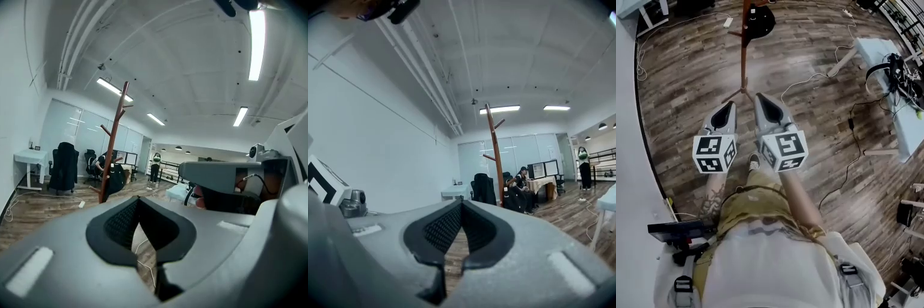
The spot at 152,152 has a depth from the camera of 20 feet.
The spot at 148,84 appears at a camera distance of 9 feet.
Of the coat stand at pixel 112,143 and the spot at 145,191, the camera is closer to the coat stand at pixel 112,143.
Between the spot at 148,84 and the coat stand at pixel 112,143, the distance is 11 feet.
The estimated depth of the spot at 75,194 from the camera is 5 feet.
